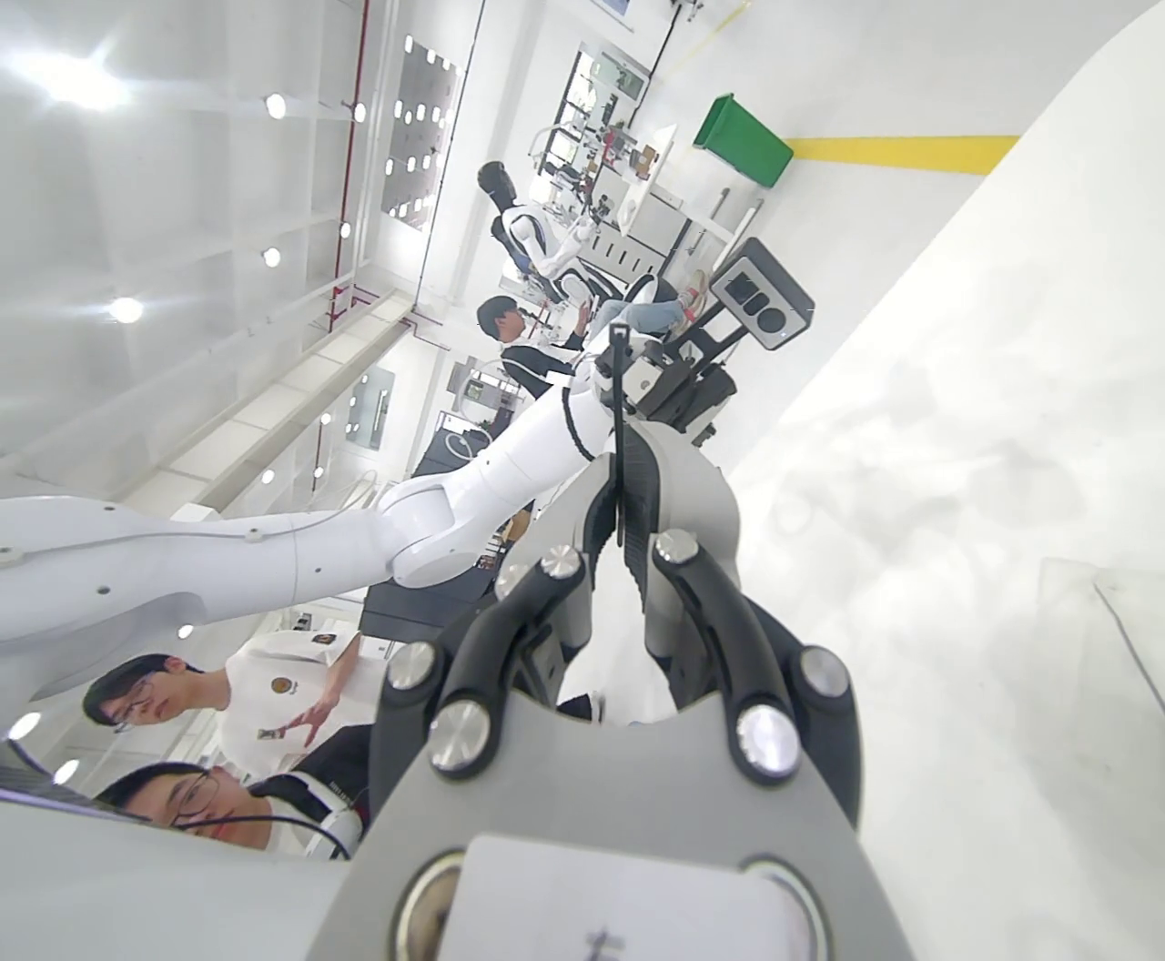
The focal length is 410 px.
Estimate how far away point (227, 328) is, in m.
4.324
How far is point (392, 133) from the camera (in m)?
5.257
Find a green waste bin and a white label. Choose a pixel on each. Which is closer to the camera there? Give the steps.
Green waste bin: pixel (734, 135), depth ≈ 206.3 cm
White label: pixel (528, 899), depth ≈ 4.5 cm
Comparison: 4.5 < 206.3
Closer to the camera: white label
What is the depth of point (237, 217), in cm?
397.9
